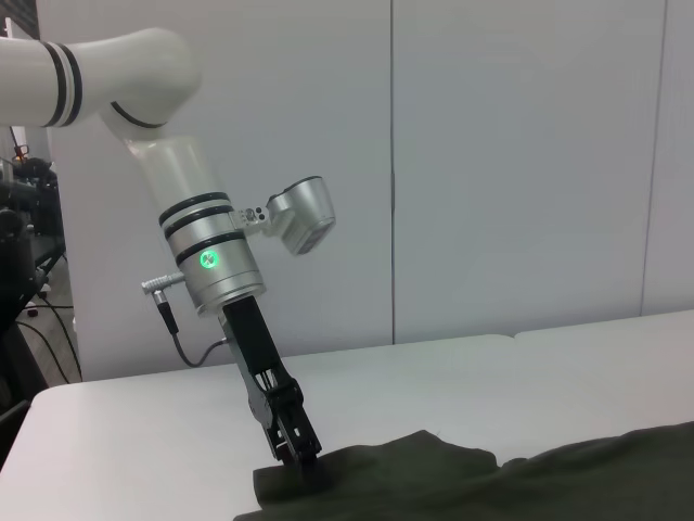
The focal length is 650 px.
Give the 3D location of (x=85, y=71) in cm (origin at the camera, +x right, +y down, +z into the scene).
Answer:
(-18.4, -13.2, 45.6)

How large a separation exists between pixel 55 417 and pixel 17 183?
3.044 ft

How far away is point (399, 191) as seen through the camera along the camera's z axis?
85.1 cm

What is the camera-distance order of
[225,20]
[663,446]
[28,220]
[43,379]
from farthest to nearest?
[43,379]
[28,220]
[225,20]
[663,446]

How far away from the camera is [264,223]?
571 mm

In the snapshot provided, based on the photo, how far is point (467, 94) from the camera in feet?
2.771

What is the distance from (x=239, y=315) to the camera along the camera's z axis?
1.704 ft

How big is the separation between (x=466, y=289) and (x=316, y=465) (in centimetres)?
42.2

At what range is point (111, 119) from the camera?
52.3 cm

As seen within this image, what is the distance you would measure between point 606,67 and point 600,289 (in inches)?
12.23

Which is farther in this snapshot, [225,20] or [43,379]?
[43,379]

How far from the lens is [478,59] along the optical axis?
838mm

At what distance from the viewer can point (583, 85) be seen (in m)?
0.886

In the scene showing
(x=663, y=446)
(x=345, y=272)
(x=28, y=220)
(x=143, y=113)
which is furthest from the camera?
(x=28, y=220)

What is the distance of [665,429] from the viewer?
0.627 m

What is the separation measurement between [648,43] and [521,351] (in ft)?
1.489

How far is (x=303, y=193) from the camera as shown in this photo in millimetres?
558

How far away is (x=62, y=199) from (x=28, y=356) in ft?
4.285

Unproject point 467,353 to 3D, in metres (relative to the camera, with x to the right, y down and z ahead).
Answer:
(0.145, 0.114, 0.834)

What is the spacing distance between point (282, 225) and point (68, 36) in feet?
1.159

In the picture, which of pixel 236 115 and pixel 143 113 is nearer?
pixel 143 113

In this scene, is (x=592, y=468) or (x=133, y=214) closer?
(x=592, y=468)

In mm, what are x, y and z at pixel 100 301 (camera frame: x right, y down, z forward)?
(-309, 46, 807)
